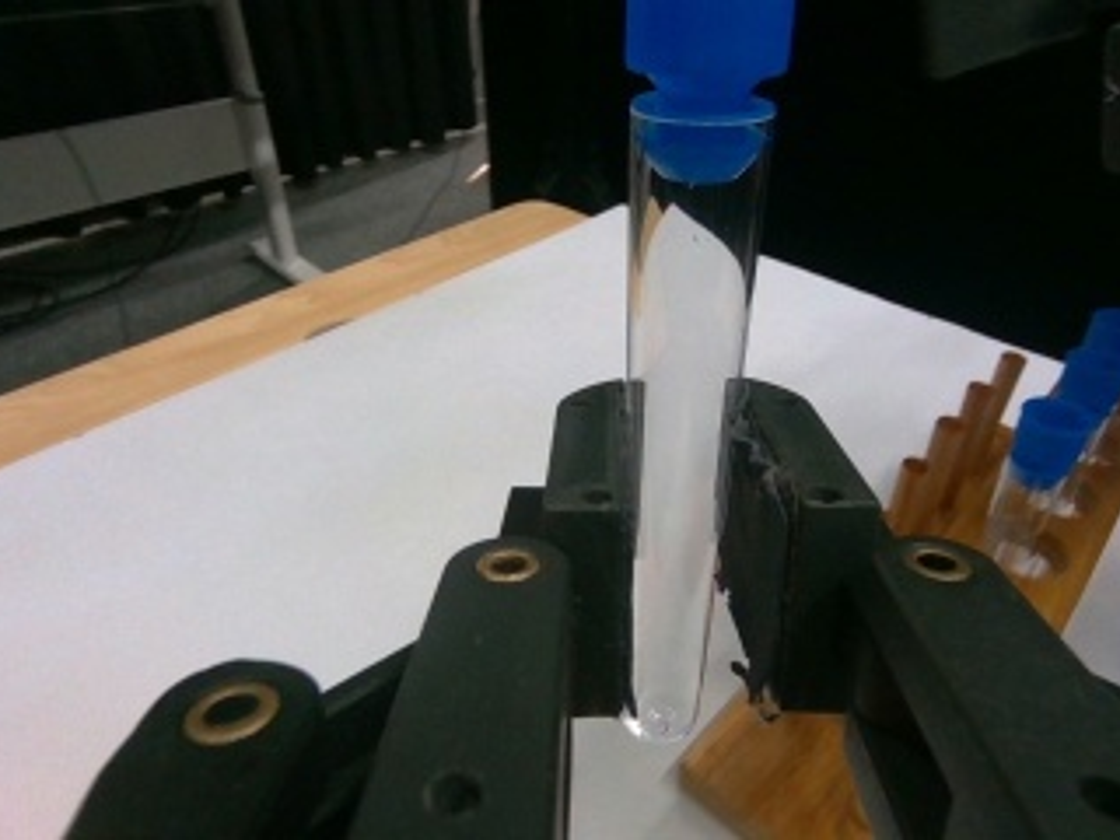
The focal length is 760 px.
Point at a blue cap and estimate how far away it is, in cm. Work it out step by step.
Location: (1055, 425)
Opposite edges: (1030, 481), (1063, 403)
Size in pixels = √((1063 - 1030)² + (481 - 403)²) = 85 px
Real size ≈ 2.1 cm
Distance from the camera = focal length × real size / size in pixels = 760 × 2.1 / 85 = 18.8 cm
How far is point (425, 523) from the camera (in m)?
0.321
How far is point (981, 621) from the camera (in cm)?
6.2
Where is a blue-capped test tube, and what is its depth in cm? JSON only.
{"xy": [705, 113], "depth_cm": 6.4}
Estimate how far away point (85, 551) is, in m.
0.301
